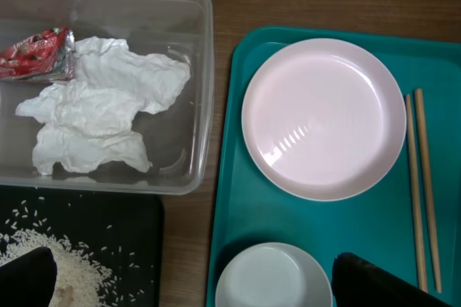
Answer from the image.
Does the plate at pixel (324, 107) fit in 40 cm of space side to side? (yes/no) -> yes
